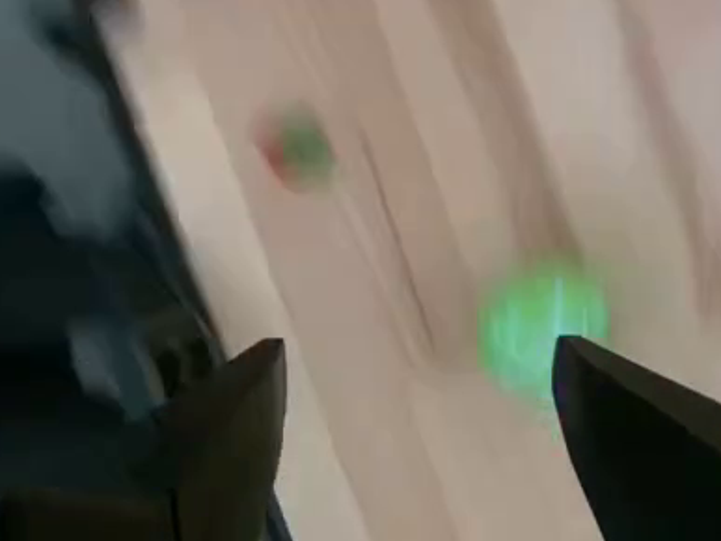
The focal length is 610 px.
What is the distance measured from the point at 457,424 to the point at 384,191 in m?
0.110

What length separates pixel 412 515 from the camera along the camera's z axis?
29.0 cm

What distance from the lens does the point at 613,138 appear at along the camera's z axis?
23.2 cm

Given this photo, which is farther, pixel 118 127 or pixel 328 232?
pixel 118 127

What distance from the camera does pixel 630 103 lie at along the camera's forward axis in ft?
0.748

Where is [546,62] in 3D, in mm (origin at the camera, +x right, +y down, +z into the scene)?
(74, -82, 237)

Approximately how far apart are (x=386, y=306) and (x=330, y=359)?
0.132ft

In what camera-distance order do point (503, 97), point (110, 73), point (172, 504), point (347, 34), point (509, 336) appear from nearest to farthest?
point (172, 504), point (509, 336), point (503, 97), point (347, 34), point (110, 73)

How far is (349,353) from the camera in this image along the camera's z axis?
28.9cm

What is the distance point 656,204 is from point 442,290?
0.303ft

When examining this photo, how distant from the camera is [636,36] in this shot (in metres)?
0.224

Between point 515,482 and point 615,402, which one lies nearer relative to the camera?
point 615,402

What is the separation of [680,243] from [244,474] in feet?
0.673

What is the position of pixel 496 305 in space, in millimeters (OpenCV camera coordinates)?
(51, 13, 226)

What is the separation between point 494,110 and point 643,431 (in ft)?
0.629

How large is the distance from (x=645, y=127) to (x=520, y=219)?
58 mm

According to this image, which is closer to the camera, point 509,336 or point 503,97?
point 509,336

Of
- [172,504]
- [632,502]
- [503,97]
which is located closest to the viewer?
[172,504]

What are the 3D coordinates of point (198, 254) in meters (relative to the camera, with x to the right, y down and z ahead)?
(-0.084, -0.008, 0.314)

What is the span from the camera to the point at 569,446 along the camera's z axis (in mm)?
99

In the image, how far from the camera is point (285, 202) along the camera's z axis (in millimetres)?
290

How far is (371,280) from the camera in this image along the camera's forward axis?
280 millimetres

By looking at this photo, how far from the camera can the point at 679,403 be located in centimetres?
7.7
